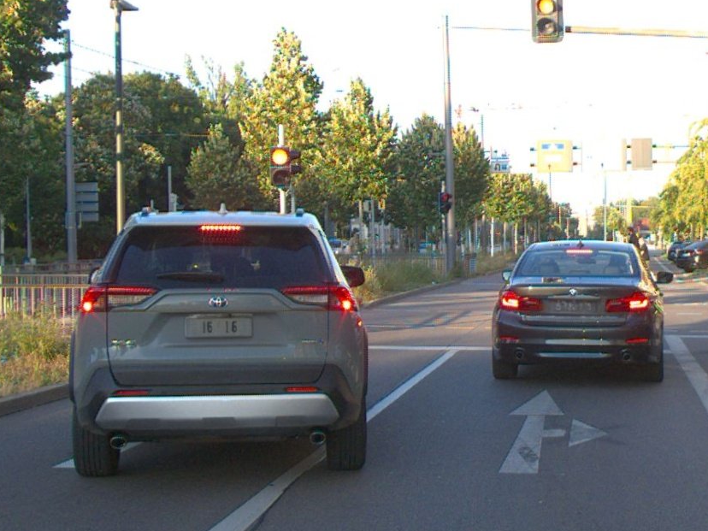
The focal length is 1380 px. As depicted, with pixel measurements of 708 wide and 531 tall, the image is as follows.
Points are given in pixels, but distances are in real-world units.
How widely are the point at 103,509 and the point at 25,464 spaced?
5.58ft

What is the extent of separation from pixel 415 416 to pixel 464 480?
9.73ft

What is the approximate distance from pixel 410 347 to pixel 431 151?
36.6m

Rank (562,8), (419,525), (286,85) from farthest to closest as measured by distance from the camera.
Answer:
(286,85)
(562,8)
(419,525)

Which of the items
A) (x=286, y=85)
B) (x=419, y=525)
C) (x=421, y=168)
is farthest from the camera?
(x=421, y=168)

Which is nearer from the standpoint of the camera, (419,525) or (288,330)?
(419,525)

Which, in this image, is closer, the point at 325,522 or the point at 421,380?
the point at 325,522

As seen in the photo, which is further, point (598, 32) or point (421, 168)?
point (421, 168)

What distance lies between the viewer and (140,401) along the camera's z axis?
26.7 ft

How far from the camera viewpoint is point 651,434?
10.5 m

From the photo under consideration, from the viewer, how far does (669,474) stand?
882 cm

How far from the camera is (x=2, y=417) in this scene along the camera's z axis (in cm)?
1181

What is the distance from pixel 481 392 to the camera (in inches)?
530

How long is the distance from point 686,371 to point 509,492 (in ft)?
25.3

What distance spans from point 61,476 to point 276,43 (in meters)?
28.4

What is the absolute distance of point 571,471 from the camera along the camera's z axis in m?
8.89

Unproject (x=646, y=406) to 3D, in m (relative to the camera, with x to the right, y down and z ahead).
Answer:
(2.61, 1.21, 12.19)

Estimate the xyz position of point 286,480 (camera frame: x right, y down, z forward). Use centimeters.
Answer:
(-41, 126, 863)

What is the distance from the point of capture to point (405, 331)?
2177 cm

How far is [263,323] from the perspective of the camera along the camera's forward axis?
26.9 feet

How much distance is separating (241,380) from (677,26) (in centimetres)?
1930

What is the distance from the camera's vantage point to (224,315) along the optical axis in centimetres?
819

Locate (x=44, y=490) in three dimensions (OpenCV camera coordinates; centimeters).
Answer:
(-183, 128, 852)
